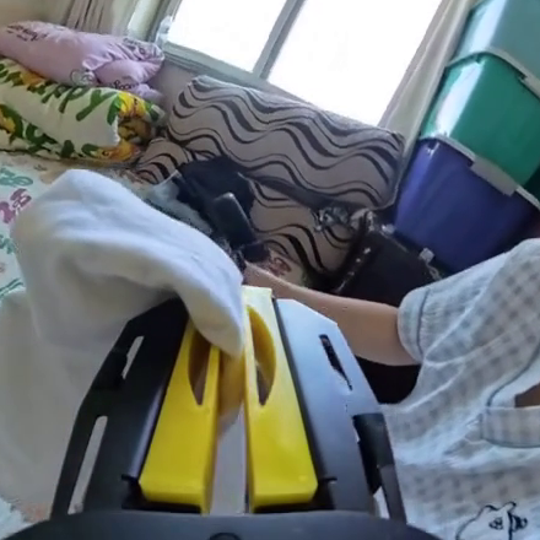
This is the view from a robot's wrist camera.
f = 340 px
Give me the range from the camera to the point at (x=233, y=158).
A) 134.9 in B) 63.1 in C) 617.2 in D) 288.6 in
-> B
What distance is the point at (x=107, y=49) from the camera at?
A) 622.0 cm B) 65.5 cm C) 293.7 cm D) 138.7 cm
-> D
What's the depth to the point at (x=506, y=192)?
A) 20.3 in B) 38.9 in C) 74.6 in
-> B
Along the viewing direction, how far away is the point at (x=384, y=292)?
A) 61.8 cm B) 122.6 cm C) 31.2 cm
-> B
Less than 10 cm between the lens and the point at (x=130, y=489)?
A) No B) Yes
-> B
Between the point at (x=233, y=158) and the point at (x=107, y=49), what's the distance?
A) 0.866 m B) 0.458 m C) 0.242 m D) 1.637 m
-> A
